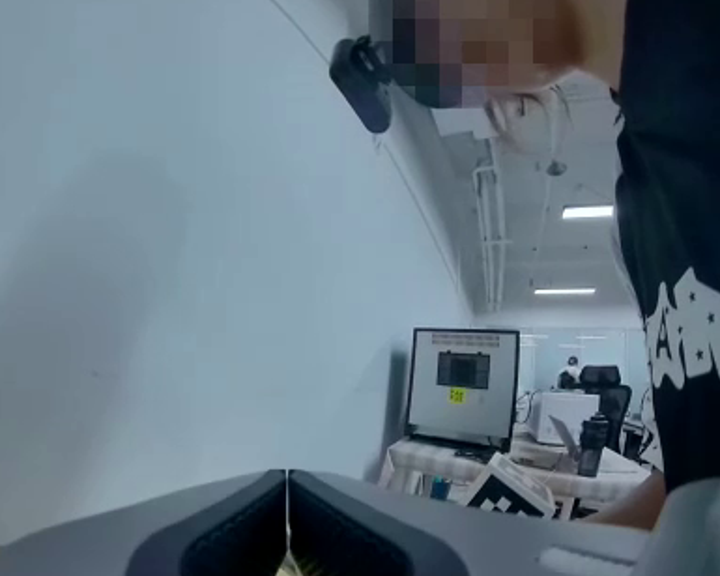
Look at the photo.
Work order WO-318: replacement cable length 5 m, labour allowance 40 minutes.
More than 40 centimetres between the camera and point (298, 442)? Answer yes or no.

Yes.

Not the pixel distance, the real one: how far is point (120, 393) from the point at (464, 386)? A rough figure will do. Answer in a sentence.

It comes to 110 centimetres.

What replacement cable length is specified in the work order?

The specified replacement cable length is 5 m.

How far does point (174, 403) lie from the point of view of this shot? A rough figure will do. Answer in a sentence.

I'd say 36 centimetres.

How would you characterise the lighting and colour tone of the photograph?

The scene is lit by artificial ceiling lights and has a cool, bluish tone.

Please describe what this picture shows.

The picture shows an office-like room seen past a dark gripper, with a pale wall on the left, a person in a black top with white lettering on the right, and a screen on a cluttered table in the background.

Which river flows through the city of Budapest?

The Danube

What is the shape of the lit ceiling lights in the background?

The lit ceiling lights are long, narrow rectangles.

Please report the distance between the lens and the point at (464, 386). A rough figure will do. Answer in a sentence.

That's 106 centimetres.

